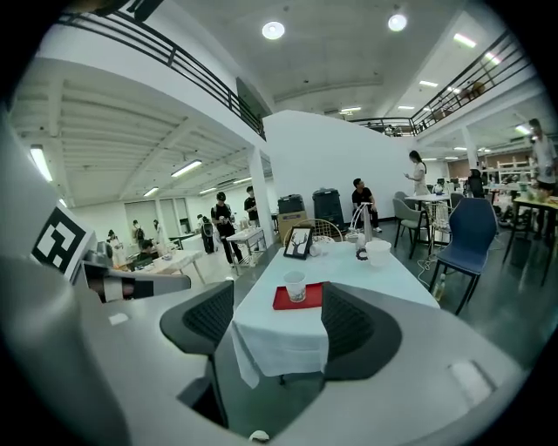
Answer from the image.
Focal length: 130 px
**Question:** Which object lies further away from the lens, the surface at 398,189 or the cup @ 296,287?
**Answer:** the surface at 398,189

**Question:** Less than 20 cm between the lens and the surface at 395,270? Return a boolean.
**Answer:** false

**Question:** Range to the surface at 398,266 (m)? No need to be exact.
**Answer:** 0.41 m

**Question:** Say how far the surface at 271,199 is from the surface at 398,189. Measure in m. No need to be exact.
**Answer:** 3.91 m

